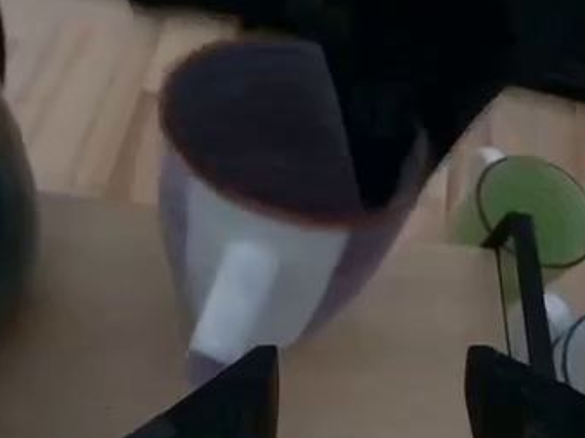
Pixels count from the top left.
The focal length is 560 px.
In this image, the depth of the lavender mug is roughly 14.9 centimeters.
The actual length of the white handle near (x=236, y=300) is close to 3.4 centimeters.
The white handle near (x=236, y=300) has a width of 1.6 centimeters.
